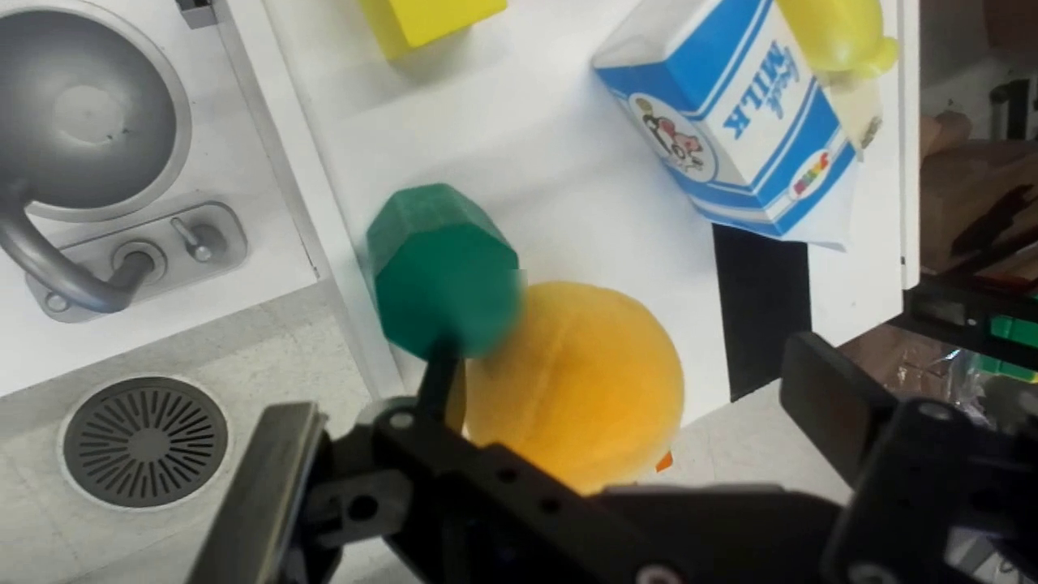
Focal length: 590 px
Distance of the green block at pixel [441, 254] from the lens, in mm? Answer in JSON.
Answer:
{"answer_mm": 145}
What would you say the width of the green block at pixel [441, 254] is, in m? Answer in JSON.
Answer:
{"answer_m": 0.036}
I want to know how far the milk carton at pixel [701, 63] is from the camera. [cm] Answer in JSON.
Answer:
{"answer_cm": 16.5}
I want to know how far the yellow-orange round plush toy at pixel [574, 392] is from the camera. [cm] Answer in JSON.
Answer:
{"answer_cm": 16.2}
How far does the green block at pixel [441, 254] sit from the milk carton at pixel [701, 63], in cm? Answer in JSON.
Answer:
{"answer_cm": 9.0}
